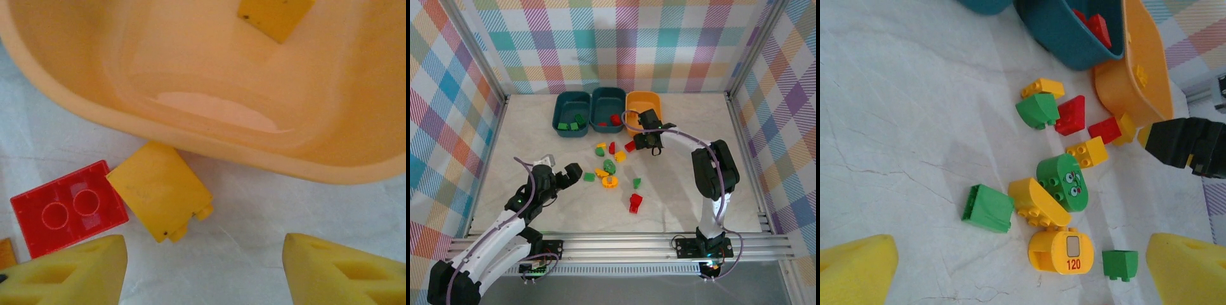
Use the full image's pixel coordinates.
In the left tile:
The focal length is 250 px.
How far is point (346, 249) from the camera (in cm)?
7.4
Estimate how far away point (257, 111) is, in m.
0.14
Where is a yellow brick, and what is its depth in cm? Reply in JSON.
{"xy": [160, 191], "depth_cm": 11.0}
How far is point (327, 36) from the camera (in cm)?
14.9
